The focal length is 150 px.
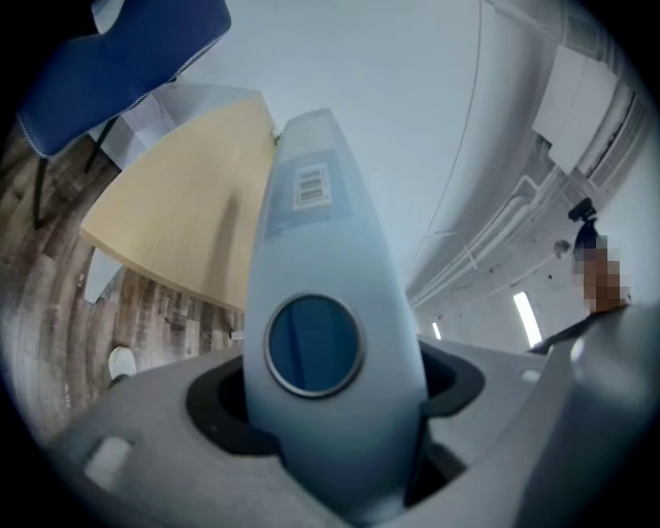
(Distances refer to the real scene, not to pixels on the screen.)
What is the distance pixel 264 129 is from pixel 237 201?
51.1 cm

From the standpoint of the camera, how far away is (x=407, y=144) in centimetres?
93.4

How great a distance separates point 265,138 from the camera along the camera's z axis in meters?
0.538

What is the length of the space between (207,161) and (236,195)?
0.104 metres

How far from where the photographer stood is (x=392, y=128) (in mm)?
817

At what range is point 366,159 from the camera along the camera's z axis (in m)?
1.005

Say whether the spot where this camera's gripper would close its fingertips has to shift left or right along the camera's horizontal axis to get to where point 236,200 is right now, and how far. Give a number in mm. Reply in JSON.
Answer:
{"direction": "left", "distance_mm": 235}

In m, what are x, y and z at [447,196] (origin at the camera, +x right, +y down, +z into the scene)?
(1.304, -0.777, 1.486)

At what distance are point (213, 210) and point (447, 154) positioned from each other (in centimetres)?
167.1

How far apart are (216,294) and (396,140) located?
1.321 meters

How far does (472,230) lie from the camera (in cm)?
233.5

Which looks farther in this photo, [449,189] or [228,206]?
[449,189]

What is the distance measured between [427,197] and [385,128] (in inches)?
37.31

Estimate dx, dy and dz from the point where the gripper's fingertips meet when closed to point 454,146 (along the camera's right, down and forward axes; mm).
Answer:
(1024, -1057, 838)

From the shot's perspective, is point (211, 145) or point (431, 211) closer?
point (211, 145)

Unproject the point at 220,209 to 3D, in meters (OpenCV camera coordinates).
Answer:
(-0.223, -0.106, 0.257)

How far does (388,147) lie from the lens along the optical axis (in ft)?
3.096

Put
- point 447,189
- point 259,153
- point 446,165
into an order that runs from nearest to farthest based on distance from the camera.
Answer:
point 259,153, point 446,165, point 447,189

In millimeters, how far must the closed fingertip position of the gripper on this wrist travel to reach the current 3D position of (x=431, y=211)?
2100

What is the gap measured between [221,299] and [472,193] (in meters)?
2.498

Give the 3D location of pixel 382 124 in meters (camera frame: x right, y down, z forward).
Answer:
(0.313, -0.909, 0.789)

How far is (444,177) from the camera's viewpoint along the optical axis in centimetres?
124.5

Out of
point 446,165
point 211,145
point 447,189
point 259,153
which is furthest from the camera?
point 447,189

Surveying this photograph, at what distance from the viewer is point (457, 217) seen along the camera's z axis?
1.878m

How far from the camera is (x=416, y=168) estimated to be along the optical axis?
112.7cm

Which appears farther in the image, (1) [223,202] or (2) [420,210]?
(2) [420,210]
